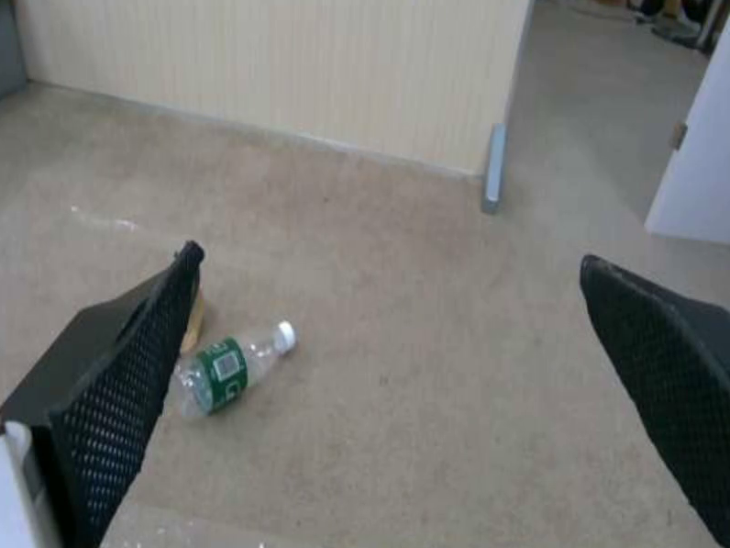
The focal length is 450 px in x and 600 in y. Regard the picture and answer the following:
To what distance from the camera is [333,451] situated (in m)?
0.567

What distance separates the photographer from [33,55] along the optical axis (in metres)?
1.148

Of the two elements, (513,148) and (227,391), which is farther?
(513,148)

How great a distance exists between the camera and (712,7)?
9.340 ft

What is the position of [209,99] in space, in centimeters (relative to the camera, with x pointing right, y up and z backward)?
(-39.4, 33.2, -114.4)

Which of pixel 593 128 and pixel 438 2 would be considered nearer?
pixel 438 2

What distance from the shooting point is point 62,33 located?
43.85 inches

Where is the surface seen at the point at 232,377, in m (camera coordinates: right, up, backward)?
(-0.166, -0.098, -0.566)

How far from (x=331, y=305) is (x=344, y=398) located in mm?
161

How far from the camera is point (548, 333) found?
0.774 metres

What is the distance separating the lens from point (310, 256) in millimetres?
835

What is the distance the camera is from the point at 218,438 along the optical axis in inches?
22.03

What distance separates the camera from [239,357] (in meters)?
0.579

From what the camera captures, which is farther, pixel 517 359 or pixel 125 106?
pixel 125 106

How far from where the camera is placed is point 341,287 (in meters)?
0.788

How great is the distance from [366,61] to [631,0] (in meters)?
3.497

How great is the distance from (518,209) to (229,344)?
0.740 m

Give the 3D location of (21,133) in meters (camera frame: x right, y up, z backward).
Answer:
(-0.778, 0.239, -1.010)

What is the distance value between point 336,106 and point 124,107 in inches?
21.68

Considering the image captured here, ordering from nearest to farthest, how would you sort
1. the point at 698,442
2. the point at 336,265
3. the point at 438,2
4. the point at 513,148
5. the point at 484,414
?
the point at 698,442
the point at 484,414
the point at 336,265
the point at 438,2
the point at 513,148

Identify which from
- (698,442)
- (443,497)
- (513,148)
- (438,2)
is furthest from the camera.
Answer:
(513,148)

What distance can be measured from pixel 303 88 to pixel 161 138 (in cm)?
35.0

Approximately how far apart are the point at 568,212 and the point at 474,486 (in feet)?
2.308
